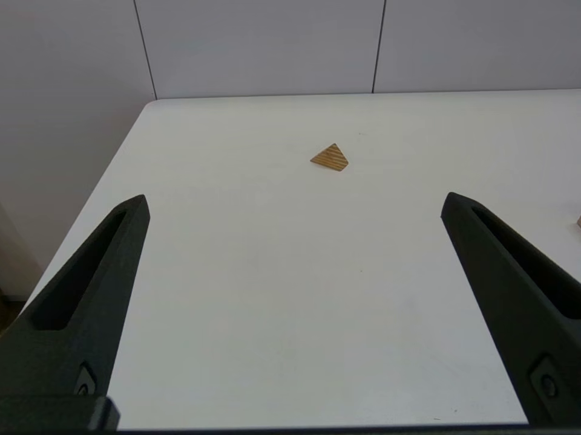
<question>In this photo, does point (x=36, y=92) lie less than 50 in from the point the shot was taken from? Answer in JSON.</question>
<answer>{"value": true}</answer>
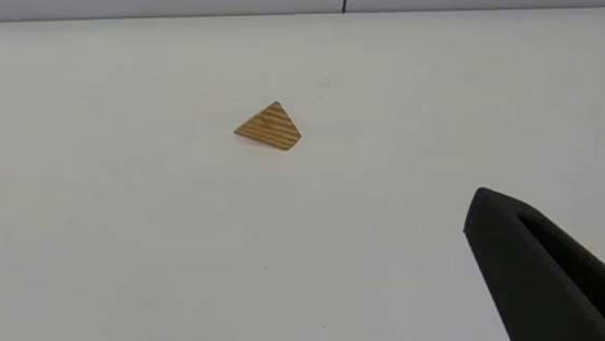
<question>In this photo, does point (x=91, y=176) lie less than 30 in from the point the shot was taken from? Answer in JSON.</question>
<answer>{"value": true}</answer>
